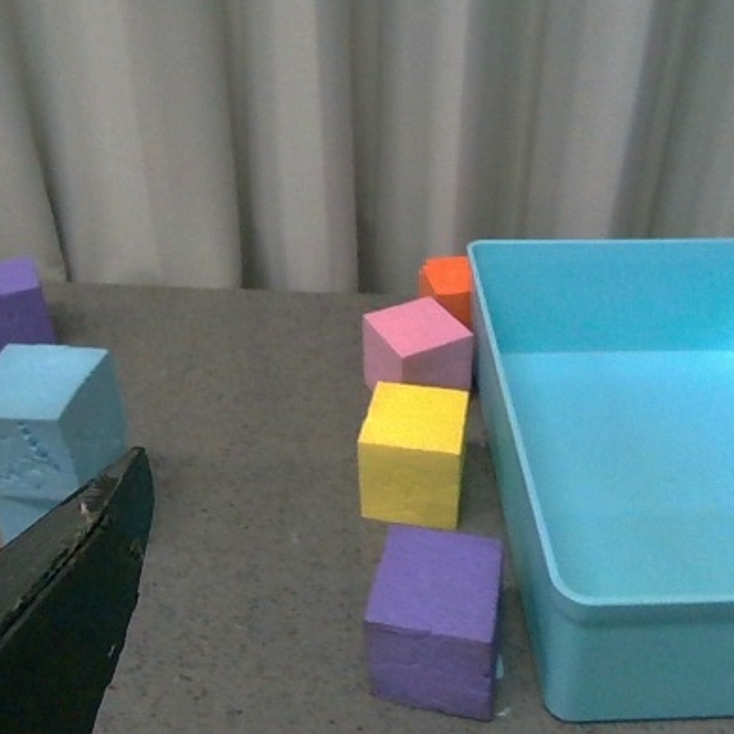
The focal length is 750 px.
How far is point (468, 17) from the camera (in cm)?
60.2
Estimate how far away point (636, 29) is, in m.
0.581
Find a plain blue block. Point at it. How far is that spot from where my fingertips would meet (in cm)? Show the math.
Where the fingertips would meet: pixel (443, 468), depth ≈ 10.0 cm
Plain blue block: pixel (40, 423), depth ≈ 37.0 cm
Forward = object depth − fingertip depth = 37.0 − 10.0 = 27.0 cm
Right of the fingertips ≈ -17.8 cm
Down from the fingertips ≈ 3.9 cm
Straight-line distance = √(forward² + right² + down²) = √(27.0² + (-17.8)² + 3.9²) = 32.6 cm
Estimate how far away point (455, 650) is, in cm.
33.2
